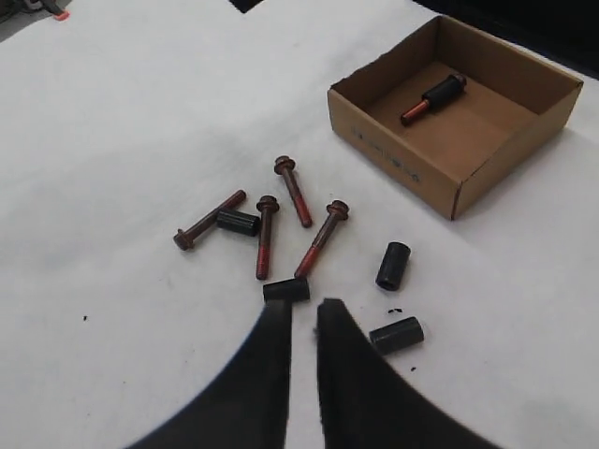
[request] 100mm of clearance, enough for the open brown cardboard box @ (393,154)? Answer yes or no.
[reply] No.
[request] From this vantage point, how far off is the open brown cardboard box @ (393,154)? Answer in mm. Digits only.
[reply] 380
